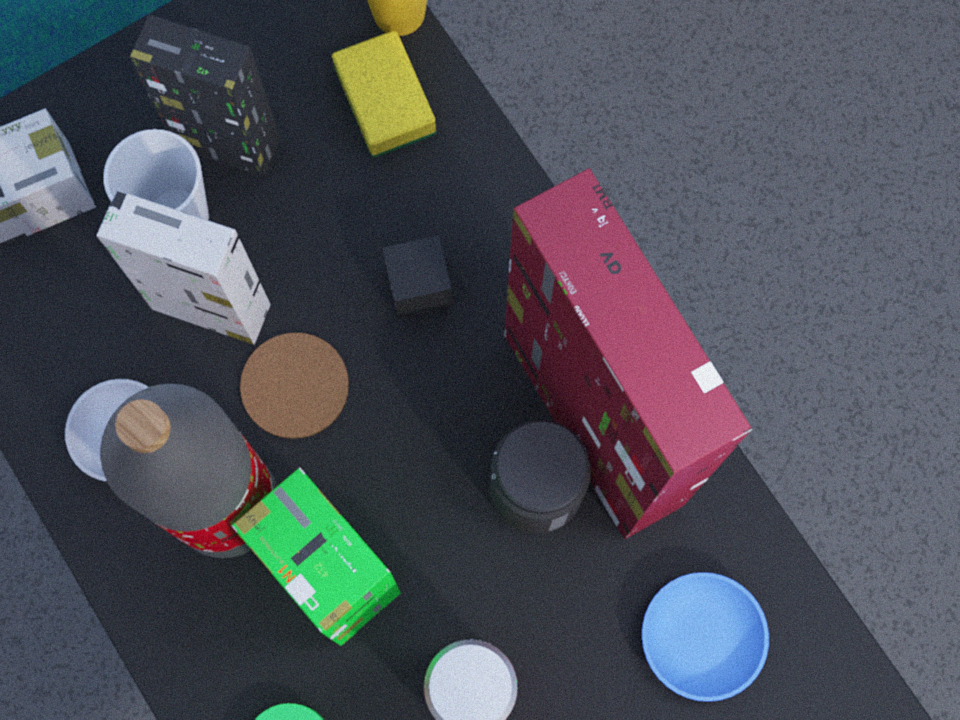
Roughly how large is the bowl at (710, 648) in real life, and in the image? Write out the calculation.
True size ≈ 9.8 cm
Endpoints: (676, 579), (734, 694)
Size in the image = √((734 − 676)² + (694 − 579)²) = 129 px
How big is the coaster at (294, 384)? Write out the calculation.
True size ≈ 8.9 cm
Endpoints: (256, 423), (332, 347)
Size in the image = √((332 − 256)² + (423 − 347)²) = 107 px
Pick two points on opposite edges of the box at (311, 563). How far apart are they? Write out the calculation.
True size ≈ 6.1 cm
Endpoints: (284, 587), (351, 529)
Size in the image = √((351 − 284)² + (587 − 529)²) = 89 px
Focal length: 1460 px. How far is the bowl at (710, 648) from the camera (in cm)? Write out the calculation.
Depth = focal length × true size / size in the image = 1460 × 9.8 / 129 = 110.9 cm
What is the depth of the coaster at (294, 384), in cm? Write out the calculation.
Depth = focal length × true size / size in the image = 1460 × 8.9 / 107 = 121.4 cm
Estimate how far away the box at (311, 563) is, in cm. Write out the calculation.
Depth = focal length × true size / size in the image = 1460 × 6.1 / 89 = 100.1 cm
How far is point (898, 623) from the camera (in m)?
1.94
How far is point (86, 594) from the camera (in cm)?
116.5
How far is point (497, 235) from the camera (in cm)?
124.3
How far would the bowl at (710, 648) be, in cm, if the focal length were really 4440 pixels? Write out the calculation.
Depth = focal length × true size / size in the image = 4440 × 9.8 / 129 = 337.3 cm
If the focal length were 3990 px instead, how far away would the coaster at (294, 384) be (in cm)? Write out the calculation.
Depth = focal length × true size / size in the image = 3990 × 8.9 / 107 = 331.9 cm
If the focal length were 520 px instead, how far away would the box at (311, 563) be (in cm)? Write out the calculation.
Depth = focal length × true size / size in the image = 520 × 6.1 / 89 = 35.6 cm
